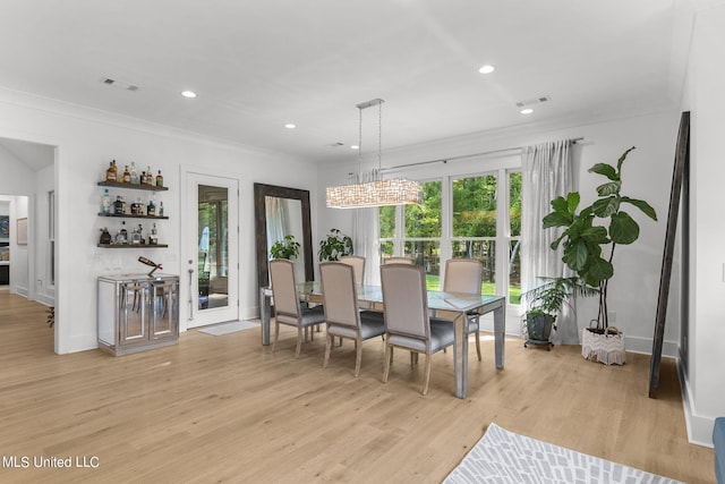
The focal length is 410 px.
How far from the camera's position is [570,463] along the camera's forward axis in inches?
90.8

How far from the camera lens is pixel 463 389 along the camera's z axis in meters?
3.25

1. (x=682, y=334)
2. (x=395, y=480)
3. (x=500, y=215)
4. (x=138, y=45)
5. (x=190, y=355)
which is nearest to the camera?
(x=395, y=480)

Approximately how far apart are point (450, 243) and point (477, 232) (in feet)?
1.46

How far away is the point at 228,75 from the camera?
3.66m

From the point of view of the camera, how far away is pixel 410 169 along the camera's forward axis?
21.0 feet

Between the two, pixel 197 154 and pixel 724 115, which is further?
pixel 197 154

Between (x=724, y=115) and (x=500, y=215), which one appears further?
(x=500, y=215)

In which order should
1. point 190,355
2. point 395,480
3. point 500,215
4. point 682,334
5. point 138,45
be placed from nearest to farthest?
point 395,480 → point 138,45 → point 682,334 → point 190,355 → point 500,215

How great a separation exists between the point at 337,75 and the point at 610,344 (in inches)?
147

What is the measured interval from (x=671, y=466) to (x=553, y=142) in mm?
3751

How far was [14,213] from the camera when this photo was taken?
9.42 metres

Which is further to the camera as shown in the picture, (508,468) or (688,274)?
(688,274)

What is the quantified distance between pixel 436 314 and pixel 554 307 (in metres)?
1.96

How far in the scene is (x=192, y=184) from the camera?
18.7ft

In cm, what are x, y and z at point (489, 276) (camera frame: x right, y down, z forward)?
(180, 48, 574)

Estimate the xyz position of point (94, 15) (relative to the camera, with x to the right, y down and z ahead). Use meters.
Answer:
(-1.76, -1.49, 2.68)

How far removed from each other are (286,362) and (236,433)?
1.55m

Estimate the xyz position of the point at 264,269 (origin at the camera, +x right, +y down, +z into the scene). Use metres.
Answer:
(-1.58, 0.44, 6.59)

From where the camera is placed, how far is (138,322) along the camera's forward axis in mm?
4566

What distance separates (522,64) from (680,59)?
4.00ft

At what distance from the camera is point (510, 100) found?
430 centimetres

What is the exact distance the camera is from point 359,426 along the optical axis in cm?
276
